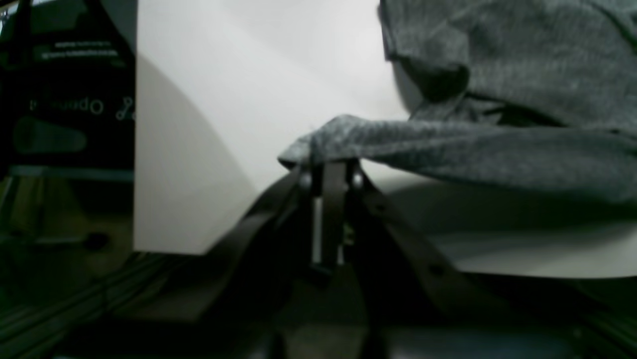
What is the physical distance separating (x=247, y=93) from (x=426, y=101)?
0.170m

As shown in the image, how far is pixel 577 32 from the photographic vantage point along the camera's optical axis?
230 millimetres

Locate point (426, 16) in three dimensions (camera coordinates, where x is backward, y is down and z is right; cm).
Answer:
(-24.2, -14.9, 9.3)

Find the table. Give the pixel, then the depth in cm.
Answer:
(223, 99), 26.7 cm

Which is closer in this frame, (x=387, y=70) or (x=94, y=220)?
(x=387, y=70)

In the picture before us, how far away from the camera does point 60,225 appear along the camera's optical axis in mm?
1140

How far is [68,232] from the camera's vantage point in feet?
3.726

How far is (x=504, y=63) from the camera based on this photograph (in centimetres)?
23.8

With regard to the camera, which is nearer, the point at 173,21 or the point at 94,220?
the point at 173,21

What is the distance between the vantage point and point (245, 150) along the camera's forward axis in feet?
0.879

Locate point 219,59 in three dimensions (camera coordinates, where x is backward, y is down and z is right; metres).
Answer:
(-0.266, -0.121, -0.103)

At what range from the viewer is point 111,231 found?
3.652 feet

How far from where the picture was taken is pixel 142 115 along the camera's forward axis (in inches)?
10.82

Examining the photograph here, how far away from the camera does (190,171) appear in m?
0.274

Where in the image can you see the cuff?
[323, 142]

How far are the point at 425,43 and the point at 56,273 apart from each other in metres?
1.621

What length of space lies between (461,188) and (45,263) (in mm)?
1645

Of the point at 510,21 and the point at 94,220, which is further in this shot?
the point at 94,220

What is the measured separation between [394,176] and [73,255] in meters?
1.463
